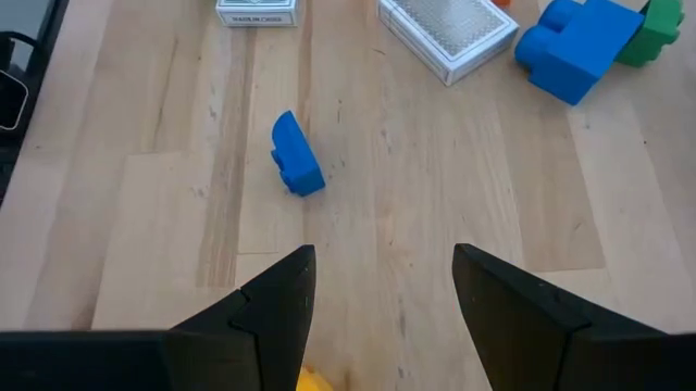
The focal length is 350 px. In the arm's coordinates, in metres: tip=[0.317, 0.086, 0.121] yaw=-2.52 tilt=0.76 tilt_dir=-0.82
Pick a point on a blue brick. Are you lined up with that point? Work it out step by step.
Blue brick: at (294, 156)
Spot straight below the gripper: (390, 299)
Error right in the image ~ -0.056 m
Error up in the image ~ 0.083 m
Image right, in the arm's axes = (cos(yaw), sin(yaw)) = (cos(-2.52), sin(-2.52)) = (-0.813, -0.582)
Image up, in the arm's axes = (-sin(yaw), cos(yaw)) = (0.582, -0.813)
Move = error right * image right + error up * image up = -0.056 * (-0.813, -0.582) + 0.083 * (0.582, -0.813) = (0.094, -0.035) m
Goal = tip + move = (0.317, 0.086) + (0.094, -0.035) = (0.411, 0.051) m
Length of the move = sqrt(0.094**2 + (-0.035)**2) = 0.100 m
Lined up (within 0.02 m)? 0.100 >= 0.02, so no
